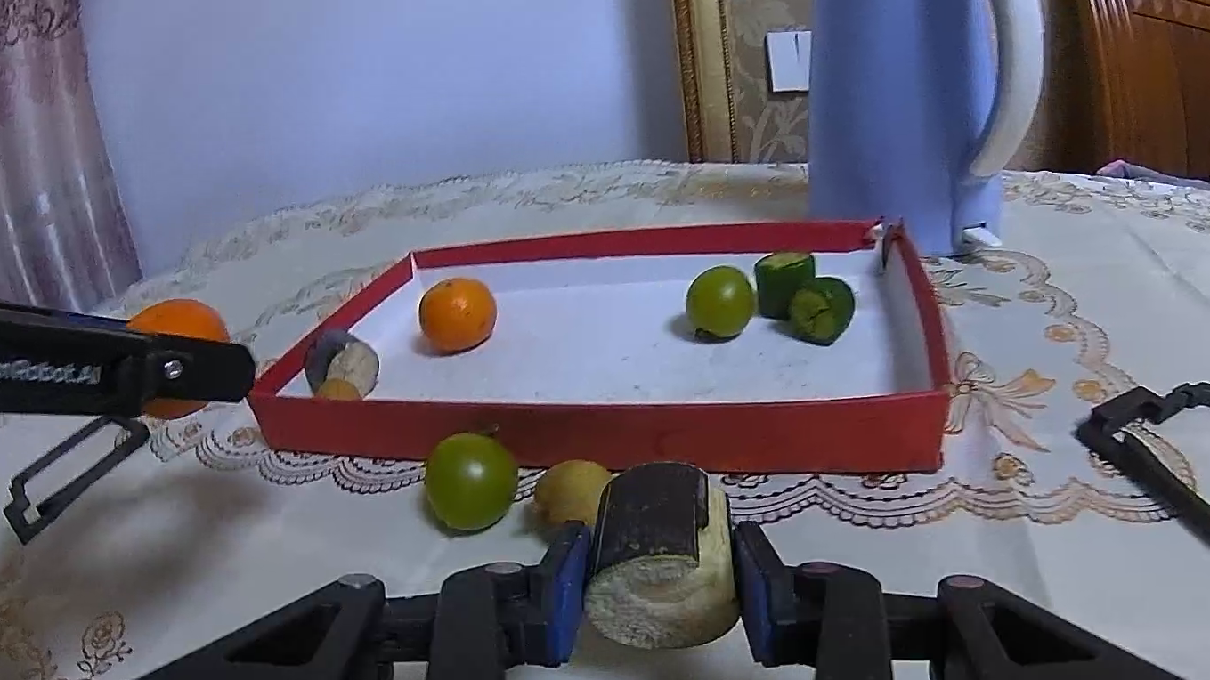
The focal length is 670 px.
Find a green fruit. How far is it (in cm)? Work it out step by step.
Pixel: (472, 477)
Edge pixels: (471, 433), (471, 531)
Size in the image = 531 − 433 = 98 px
Physical size ≈ 3.6 cm
Depth = focal length × physical size / size in the image = 670 × 3.6 / 98 = 24.6 cm
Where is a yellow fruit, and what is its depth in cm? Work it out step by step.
Pixel: (566, 493)
Edge pixels: (558, 524), (580, 460)
Size in the image = √((580 − 558)² + (524 − 460)²) = 68 px
Physical size ≈ 2.3 cm
Depth = focal length × physical size / size in the image = 670 × 2.3 / 68 = 22.7 cm
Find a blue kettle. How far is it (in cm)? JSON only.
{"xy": [922, 103], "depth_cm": 37.6}
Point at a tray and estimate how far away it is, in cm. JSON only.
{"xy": [590, 365], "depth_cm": 33.2}
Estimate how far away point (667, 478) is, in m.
0.142
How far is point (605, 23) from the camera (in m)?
0.945
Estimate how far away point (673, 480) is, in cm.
14.1
